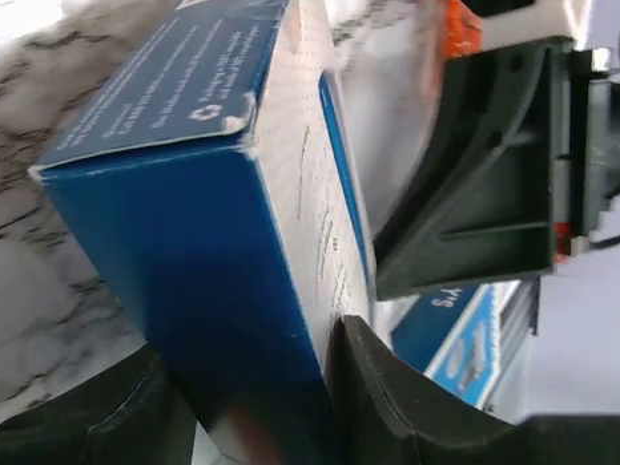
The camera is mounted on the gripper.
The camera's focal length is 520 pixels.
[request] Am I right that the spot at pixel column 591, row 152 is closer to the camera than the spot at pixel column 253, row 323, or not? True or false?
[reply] False
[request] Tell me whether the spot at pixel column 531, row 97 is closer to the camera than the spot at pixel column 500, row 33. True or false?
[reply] True
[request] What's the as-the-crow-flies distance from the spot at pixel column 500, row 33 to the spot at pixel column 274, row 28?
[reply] roughly 18.3 cm
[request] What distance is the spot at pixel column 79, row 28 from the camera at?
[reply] Roughly 13.9 cm.
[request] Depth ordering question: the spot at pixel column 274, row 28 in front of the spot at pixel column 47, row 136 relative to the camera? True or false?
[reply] True
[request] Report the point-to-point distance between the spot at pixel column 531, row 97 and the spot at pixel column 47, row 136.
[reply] Around 18.0 cm.
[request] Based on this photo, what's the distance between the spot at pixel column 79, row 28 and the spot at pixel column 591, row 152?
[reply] Straight line: 20.0 cm.
